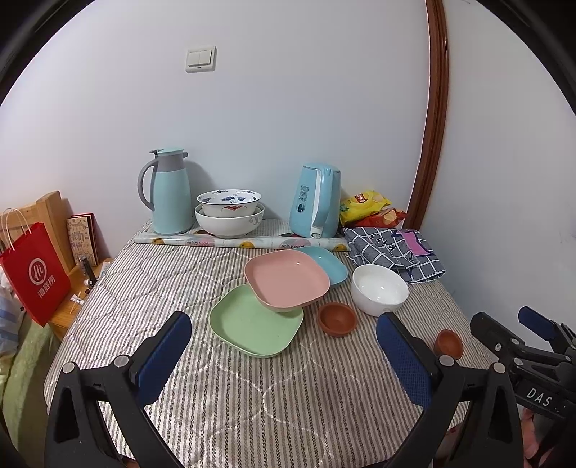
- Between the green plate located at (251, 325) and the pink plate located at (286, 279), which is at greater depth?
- The pink plate
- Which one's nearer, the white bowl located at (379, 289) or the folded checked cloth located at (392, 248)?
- The white bowl
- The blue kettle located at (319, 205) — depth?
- 522 millimeters
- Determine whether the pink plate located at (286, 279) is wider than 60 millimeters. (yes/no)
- Yes
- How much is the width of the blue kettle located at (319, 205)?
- 133 millimeters
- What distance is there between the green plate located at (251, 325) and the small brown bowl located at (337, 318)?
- 158 millimeters
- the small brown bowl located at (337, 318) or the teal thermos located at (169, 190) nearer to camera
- The small brown bowl
